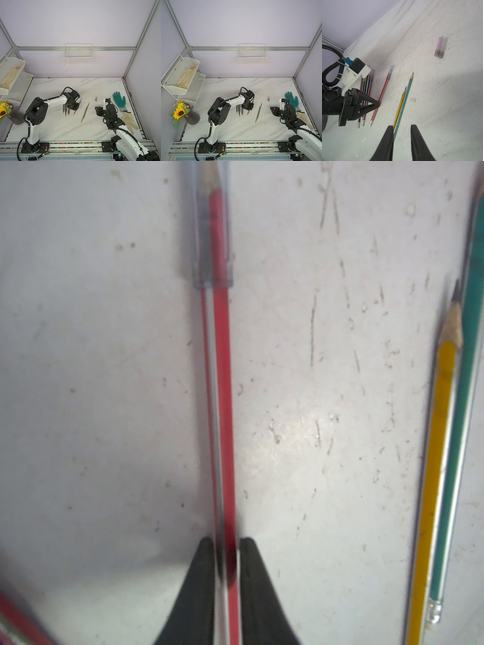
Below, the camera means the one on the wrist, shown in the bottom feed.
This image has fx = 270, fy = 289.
Query: Relative to my fingertips, how far to the side is the green pencil near [465, 411]?
A) left: 8.7cm B) right: 8.7cm
Result: B
Query: how much do we shift the wrist sideways to center the fingers on the yellow pencil near [437, 453]
A) left: 8.1cm B) right: 8.1cm
Result: B
Query: In this camera frame, is the green pencil near [465, 411] above or below where the gripper is pointing, i.e. should it move up or down?
A) down B) up
Result: B
Query: How far does the hand have to reach forward to get level with the yellow pencil near [437, 453]?
A) 2.4cm B) 1.2cm
Result: A
Query: For the red pencil near [221, 411], what's the left/right correction for the gripper? In cm, please.
Result: Left: 0.3cm
Query: Would moving the gripper 5cm in its pointing direction leave it still before the green pencil near [465, 411]?
A) No B) Yes
Result: A
Query: How far is the red pencil near [221, 411] in front of your fingers, counting only the direction they point? In cm, please.
Result: 1.1cm
